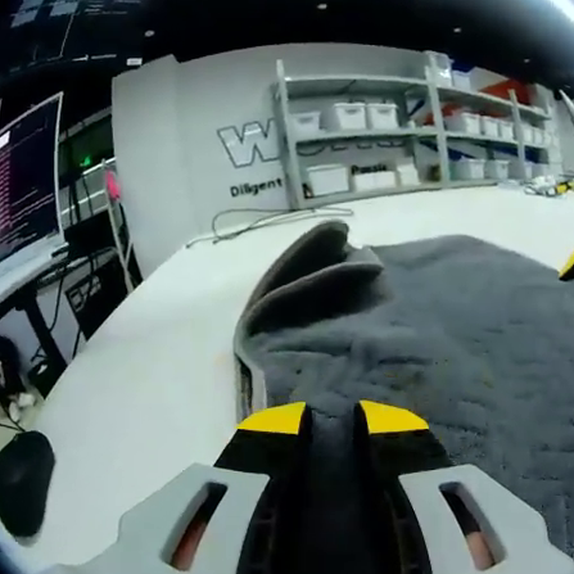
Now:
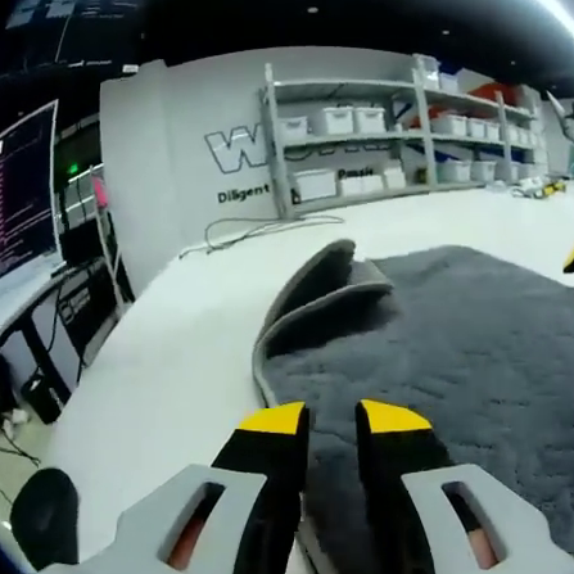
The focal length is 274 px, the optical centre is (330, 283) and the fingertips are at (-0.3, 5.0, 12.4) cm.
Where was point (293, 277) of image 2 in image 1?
[280, 254]
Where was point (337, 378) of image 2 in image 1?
[322, 356]
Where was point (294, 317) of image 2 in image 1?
[278, 295]
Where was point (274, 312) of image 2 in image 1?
[259, 290]
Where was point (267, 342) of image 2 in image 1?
[251, 319]
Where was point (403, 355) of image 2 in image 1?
[391, 336]
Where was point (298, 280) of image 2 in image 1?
[285, 257]
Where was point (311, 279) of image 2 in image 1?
[299, 258]
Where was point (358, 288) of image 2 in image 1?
[346, 267]
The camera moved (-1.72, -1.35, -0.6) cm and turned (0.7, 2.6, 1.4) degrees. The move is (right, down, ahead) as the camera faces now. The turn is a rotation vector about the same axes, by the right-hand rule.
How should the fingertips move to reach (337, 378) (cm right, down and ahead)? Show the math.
Match in image 1: (322, 356)
Lens distortion: small
With the camera's turn undone = (322, 356) rotated by (-0.7, -2.6, -1.4) degrees = (311, 360)
Parallax in x = 311 - 337 = -26 px
Pixels from centre = 311 - 330 = -19 px
Depth = (focal length * move right - pixels from centre * move ahead) / parallax = (274 * (-1.72) - (-19) * (-0.6)) / (-26) = (-471.28 - 11.4) / (-26) = -482.68 / (-26) = 18.6 cm
Right of the camera: about 0.5 cm
Down from the camera: about 6.7 cm
From the fingertips = (right, down, depth) - fingertips = (0.5, 6.7, 18.6) - (-0.3, 5.0, 12.4) = (0.8, 1.7, 6.2) cm
Would the fingertips close on that exact spot? no
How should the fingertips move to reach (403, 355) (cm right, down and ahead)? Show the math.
Match in image 1: (391, 336)
Lens distortion: small
With the camera's turn undone = (391, 336) rotated by (-0.7, -2.6, -1.4) degrees = (380, 338)
Parallax in x = 380 - 403 = -23 px
Pixels from centre = 380 - 330 = 50 px
Depth = (focal length * move right - pixels from centre * move ahead) / parallax = (274 * (-1.72) - 50 * (-0.6)) / (-23) = (-471.28 - (-30)) / (-23) = -441.28 / (-23) = 19.2 cm
Right of the camera: about 5.4 cm
Down from the camera: about 5.3 cm
From the fingertips = (right, down, depth) - fingertips = (5.4, 5.3, 19.2) - (-0.3, 5.0, 12.4) = (5.7, 0.3, 6.8) cm
Would the fingertips close on that exact spot? no
